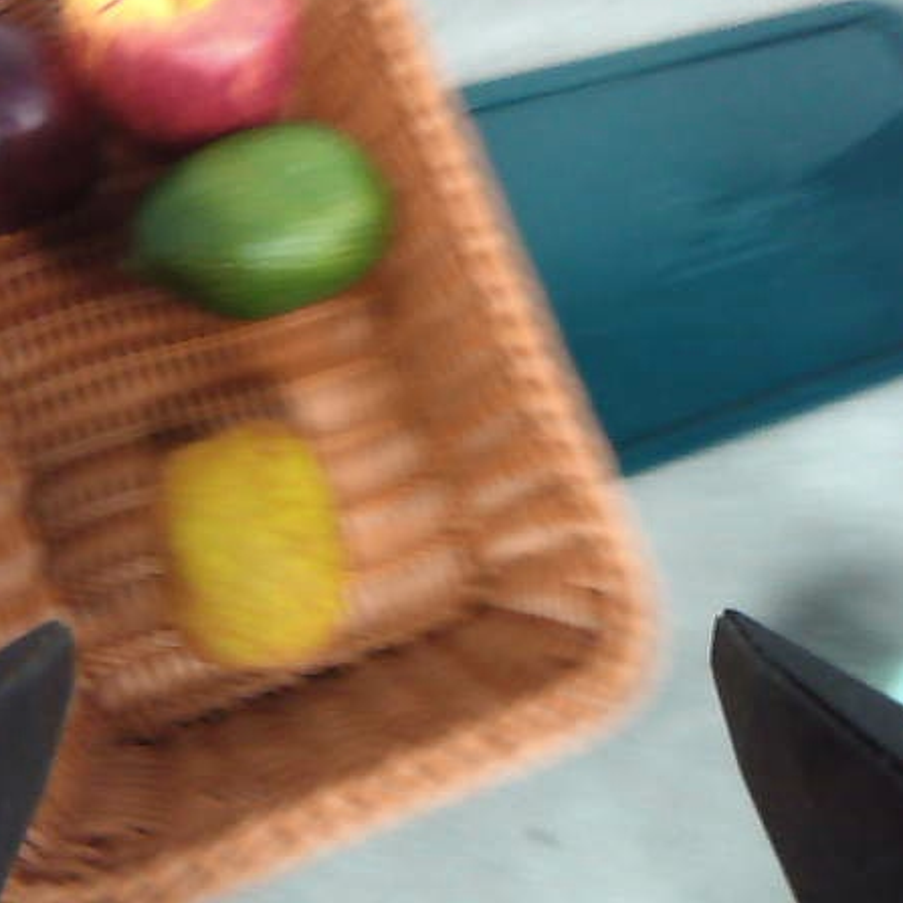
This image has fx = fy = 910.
Compute the real length of the green fruit at 263,219. Tell me briefly.
=> Approximately 8.0 cm.
How long do you think the golden-brown fruit at 255,542 is? Tell me briefly.
=> Around 6.7 cm, longest side.
Can I get the width of the green fruit at 263,219? Tell me briefly.
=> That'd be about 5.6 cm.
Does the golden-brown fruit at 255,542 surpass 3.6 cm in width?
=> yes
Between the golden-brown fruit at 255,542 and the red apple at 184,29, what's the distance? Tell me briefly.
=> Roughly 14.8 cm.
Compare the depth of the plate at 744,219 and the golden-brown fruit at 255,542. Which is farther? Tell me briefly.
=> It would be the plate.
Tell me the distance from the viewpoint to the red apple at 184,29. Tell me briefly.
=> 26.3 cm or so.
